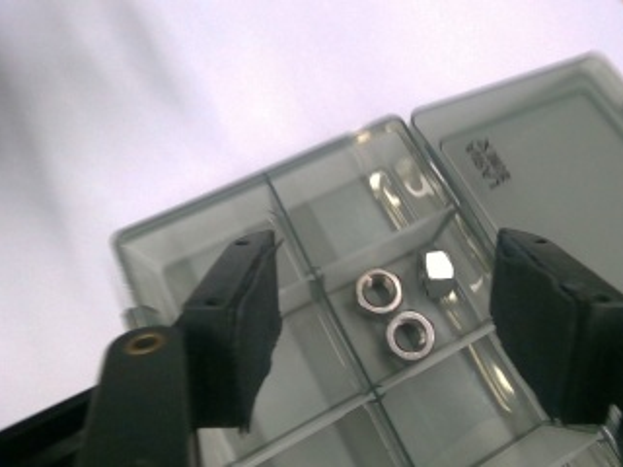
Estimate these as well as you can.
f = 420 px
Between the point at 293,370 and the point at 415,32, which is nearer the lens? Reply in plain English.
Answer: It looks like the point at 293,370 is nearer.
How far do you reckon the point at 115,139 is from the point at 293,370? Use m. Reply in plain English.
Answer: Roughly 0.15 m.
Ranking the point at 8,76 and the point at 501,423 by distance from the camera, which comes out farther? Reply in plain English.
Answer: The point at 8,76 is further.
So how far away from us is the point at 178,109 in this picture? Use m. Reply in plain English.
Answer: The depth is 0.24 m.
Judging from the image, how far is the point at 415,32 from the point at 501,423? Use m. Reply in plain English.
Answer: That's roughly 0.22 m.
